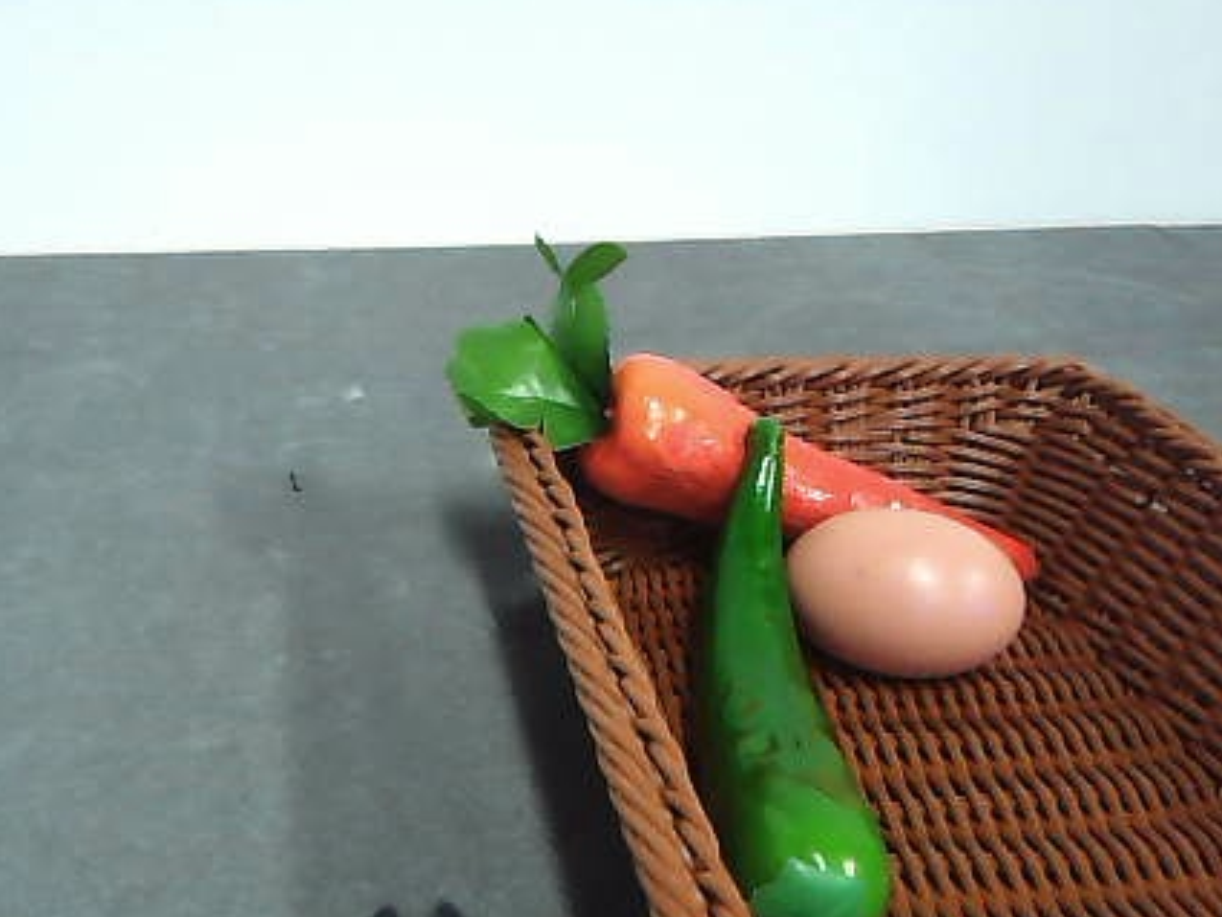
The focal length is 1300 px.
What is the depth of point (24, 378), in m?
0.556
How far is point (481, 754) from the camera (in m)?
0.345
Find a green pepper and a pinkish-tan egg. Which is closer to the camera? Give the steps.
Green pepper: at (780, 774), depth ≈ 27.0 cm
Pinkish-tan egg: at (901, 596), depth ≈ 33.2 cm
Compare the depths: 27.0 < 33.2
Answer: green pepper
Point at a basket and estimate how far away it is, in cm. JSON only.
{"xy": [628, 711], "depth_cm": 25.5}
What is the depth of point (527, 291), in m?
0.667
